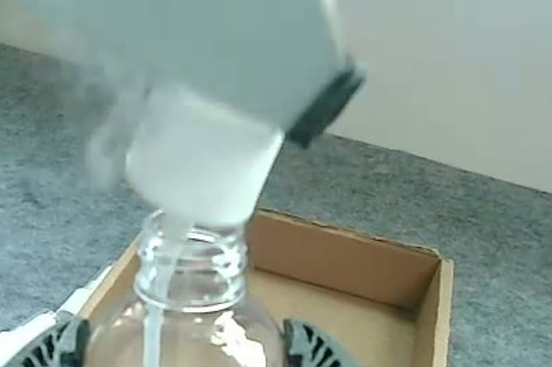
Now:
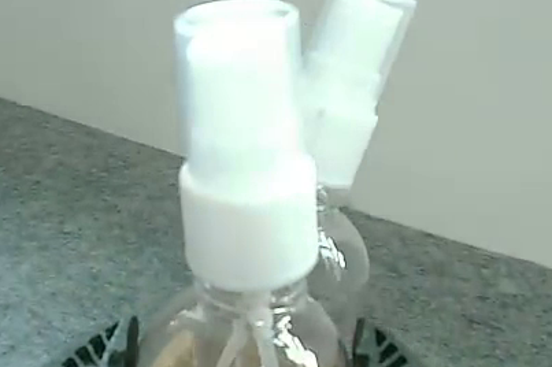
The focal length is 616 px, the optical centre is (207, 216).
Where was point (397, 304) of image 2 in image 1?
[308, 184]
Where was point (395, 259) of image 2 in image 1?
[311, 155]
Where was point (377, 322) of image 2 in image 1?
[294, 195]
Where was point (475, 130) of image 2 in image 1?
[363, 63]
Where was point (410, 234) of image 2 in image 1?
[324, 138]
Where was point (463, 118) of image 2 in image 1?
[354, 55]
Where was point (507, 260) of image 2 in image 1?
[388, 152]
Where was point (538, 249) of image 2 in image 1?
[408, 143]
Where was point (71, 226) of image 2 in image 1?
[90, 146]
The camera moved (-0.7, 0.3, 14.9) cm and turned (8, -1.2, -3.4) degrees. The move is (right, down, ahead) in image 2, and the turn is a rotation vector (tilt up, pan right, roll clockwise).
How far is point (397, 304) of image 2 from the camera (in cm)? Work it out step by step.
In image 1: (308, 184)
Lens distortion: small
Without the rotation = (308, 184) rotated by (-8, 1.2, 3.4) degrees = (321, 277)
Shift in x = 321 - 397 = -76 px
Pixels from centre = 321 - 207 = 114 px
Depth = (focal length * move right - pixels from centre * move ahead) / shift = (616 * (-0.7) - 114 * 14.9) / (-76) = (-431.2 - 1698.6) / (-76) = -2129.8 / (-76) = 28.0 cm
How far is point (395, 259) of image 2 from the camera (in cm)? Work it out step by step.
In image 1: (311, 155)
Lens distortion: small
Without the rotation = (311, 155) rotated by (-8, 1.2, 3.4) degrees = (325, 248)
Shift in x = 325 - 395 = -70 px
Pixels from centre = 325 - 207 = 118 px
Depth = (focal length * move right - pixels from centre * move ahead) / shift = (616 * (-0.7) - 118 * 14.9) / (-70) = (-431.2 - 1758.2) / (-70) = -2189.4 / (-70) = 31.3 cm
